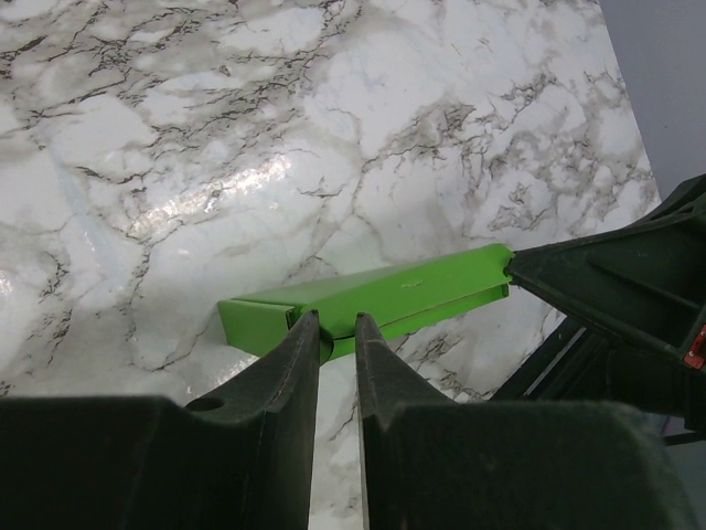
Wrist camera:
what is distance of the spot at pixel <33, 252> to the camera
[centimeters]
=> Close to 18.1 centimeters.
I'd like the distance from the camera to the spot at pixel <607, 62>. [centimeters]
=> The depth is 49.8 centimeters.
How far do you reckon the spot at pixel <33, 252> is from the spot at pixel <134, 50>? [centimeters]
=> My estimate is 10.9 centimeters.
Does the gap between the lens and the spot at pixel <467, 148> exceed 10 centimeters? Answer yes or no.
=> Yes
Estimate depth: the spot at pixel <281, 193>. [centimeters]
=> Somewhere near 24.9 centimeters.
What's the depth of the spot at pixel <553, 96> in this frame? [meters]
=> 0.424 meters from the camera.
